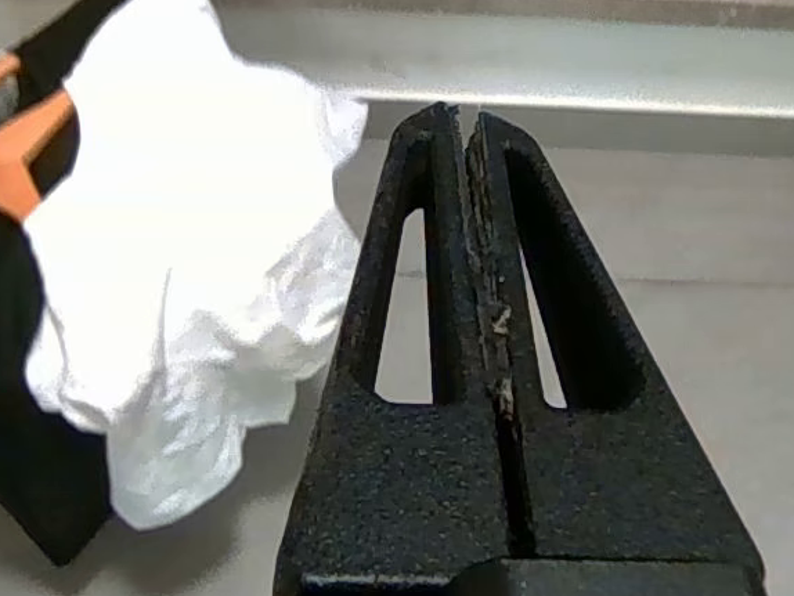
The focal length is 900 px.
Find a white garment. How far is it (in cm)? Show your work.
Location: (195, 245)
Edges: (116, 509), (241, 60)
Apparent size = sqrt((241 - 116)**2 + (509 - 60)**2) = 466 px
True size ~ 36.5 cm
Depth = focal length * true size / apparent size = 900 * 36.5 / 466 = 70.5 cm
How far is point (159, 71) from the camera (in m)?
0.778
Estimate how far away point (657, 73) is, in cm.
119.8
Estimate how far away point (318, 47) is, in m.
1.172
